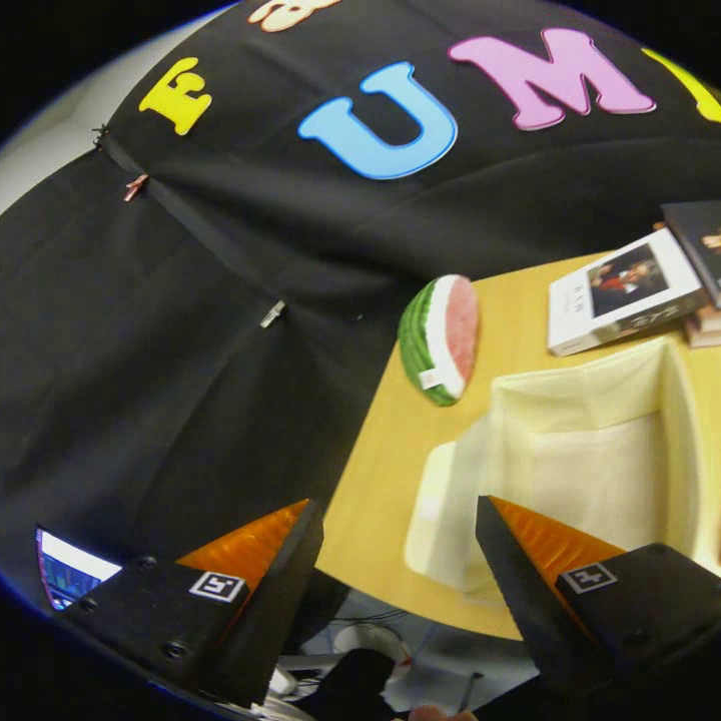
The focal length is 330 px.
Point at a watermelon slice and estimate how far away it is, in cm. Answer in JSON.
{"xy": [439, 338], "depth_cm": 57.5}
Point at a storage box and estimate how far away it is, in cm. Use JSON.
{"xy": [601, 441], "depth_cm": 36.8}
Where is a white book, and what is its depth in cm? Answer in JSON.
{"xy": [621, 290], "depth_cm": 40.5}
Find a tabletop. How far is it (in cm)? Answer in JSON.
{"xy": [391, 451], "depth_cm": 63.5}
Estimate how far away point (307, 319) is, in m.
1.058
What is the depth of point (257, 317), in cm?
96.9
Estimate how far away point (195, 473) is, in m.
0.745
